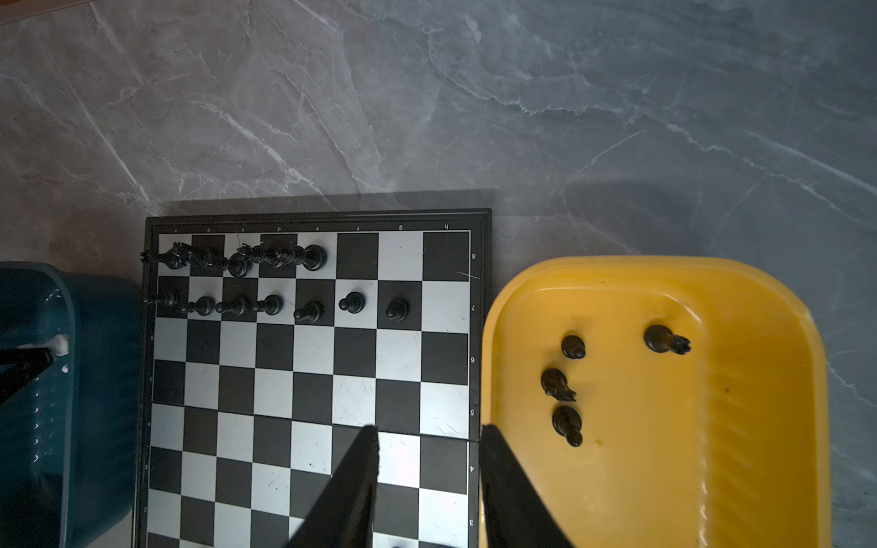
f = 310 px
If the camera swivels sideways, in which direction, right or left, is the yellow tray seen at [699, 465] lost before it is ever centred?
left
Suppose the yellow tray seen at [699, 465] gets nudged to the left in the picture; would it end up more centred?
yes
If you read the photo like a line of Hebrew text, does the board seen at [263, 391] come before or after the middle?
after
